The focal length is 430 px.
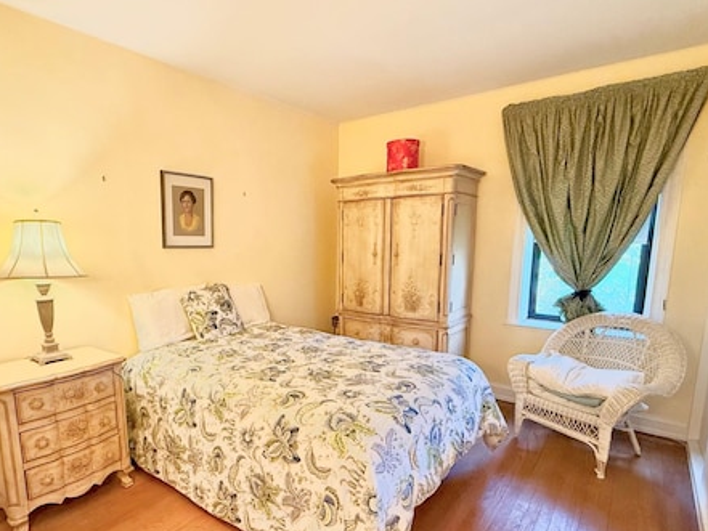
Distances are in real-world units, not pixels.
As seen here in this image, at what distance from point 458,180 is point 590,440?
195 cm

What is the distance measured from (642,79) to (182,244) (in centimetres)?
323

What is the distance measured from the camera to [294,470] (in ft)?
5.36

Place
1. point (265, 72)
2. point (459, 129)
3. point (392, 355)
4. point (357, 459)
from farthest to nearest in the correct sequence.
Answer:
point (459, 129) > point (265, 72) > point (392, 355) > point (357, 459)

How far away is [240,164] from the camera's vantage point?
11.0 ft

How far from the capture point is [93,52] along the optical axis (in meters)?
2.42

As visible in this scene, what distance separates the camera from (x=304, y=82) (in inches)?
129

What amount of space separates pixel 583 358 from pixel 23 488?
3402 mm

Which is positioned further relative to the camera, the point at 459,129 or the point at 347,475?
the point at 459,129

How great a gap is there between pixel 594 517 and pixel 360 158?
3375mm

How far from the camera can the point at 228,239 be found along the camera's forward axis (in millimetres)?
3282

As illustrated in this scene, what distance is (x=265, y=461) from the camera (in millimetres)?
1716

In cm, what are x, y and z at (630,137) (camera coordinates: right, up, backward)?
(177, 81, -313)

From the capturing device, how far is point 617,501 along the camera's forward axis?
231cm

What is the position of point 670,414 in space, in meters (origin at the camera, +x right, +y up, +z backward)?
(2.13, -1.04, -3.11)

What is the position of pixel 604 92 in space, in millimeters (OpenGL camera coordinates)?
(1630, 1126, -3198)

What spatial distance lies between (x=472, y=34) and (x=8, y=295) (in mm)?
2942

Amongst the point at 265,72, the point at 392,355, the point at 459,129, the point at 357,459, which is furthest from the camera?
the point at 459,129

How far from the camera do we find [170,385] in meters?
2.10

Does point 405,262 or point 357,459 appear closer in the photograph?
point 357,459

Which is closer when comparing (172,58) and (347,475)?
(347,475)

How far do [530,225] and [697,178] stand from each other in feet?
3.15

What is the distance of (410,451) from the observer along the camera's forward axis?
168 cm
